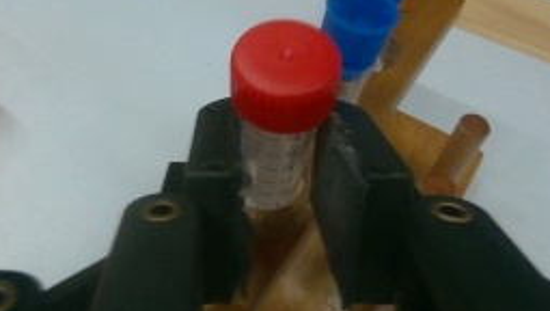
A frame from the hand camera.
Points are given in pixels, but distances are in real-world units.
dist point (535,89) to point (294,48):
0.238 m
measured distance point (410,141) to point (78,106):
0.172 m
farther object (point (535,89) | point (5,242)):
point (535,89)
